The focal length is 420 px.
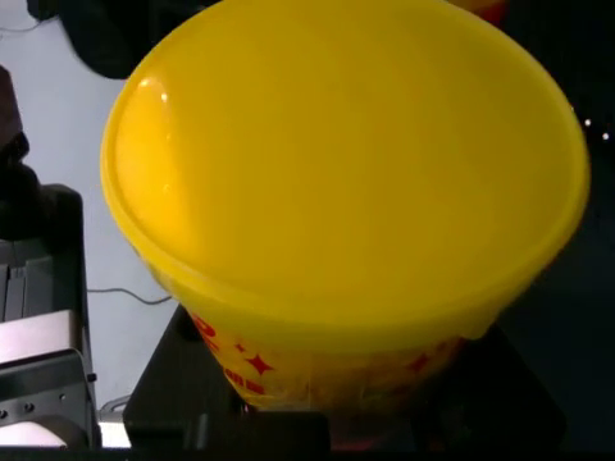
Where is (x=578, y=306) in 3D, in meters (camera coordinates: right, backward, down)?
(0.183, -0.291, 0.052)

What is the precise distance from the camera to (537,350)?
0.276 meters

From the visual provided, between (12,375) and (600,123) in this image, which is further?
(12,375)

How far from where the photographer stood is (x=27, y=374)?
453 mm

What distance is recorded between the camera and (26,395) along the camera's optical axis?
45.9 cm

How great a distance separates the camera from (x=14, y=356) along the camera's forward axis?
1.480ft

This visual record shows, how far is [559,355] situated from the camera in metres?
0.273

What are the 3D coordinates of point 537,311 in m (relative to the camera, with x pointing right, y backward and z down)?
(0.155, -0.290, 0.055)

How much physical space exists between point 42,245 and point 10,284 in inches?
2.54

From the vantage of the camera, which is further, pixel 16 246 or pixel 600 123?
pixel 16 246

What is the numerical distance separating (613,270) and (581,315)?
4.6cm

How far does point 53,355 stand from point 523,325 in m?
0.476

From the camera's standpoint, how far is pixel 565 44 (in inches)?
12.13

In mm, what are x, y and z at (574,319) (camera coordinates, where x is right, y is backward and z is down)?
(177, -286, 59)

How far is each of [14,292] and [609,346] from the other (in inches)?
23.92

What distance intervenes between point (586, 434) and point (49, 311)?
53.6 centimetres

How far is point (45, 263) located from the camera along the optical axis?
0.529m

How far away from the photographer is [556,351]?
0.275 meters

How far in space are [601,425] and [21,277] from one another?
0.606 m

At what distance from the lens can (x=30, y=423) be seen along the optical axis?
436mm
